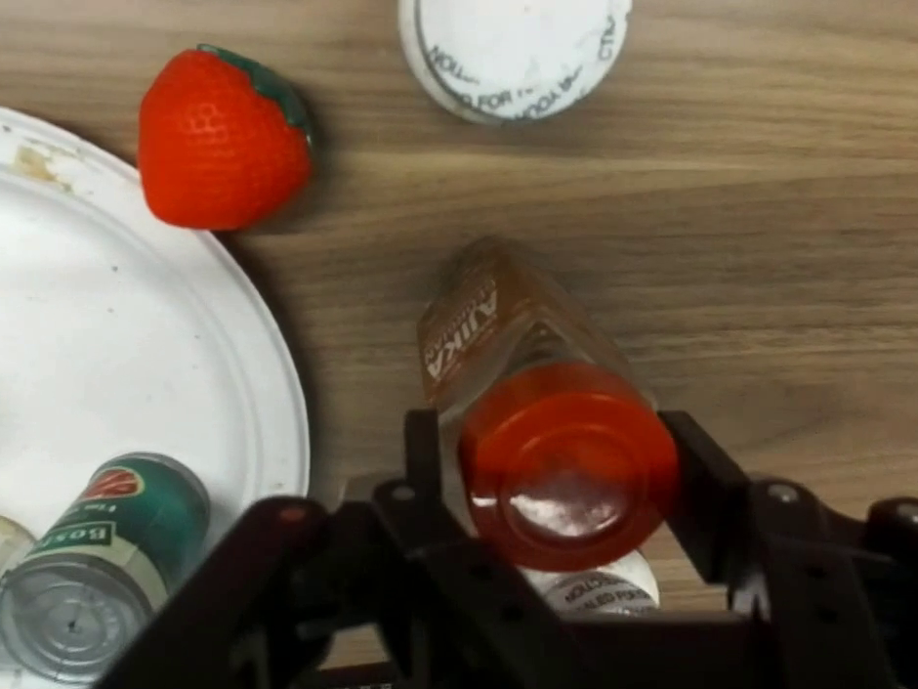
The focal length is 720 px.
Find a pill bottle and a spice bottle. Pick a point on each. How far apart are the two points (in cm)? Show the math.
Pill bottle: pixel (516, 53), depth ≈ 13.4 cm
Spice bottle: pixel (547, 406), depth ≈ 14.0 cm
Gap across the image ≈ 6.7 cm
Depth gap = 14.0 - 13.4 = 0.6 cm
Distance = √(gap across the image² + depth gap²) = √(6.7² + 0.6²) = 6.7 cm
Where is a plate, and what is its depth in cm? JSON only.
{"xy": [16, 255], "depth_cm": 22.8}
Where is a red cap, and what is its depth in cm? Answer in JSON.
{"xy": [562, 469], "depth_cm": 14.3}
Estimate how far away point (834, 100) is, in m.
0.220
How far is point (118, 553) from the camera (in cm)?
21.0
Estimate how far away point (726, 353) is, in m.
0.252
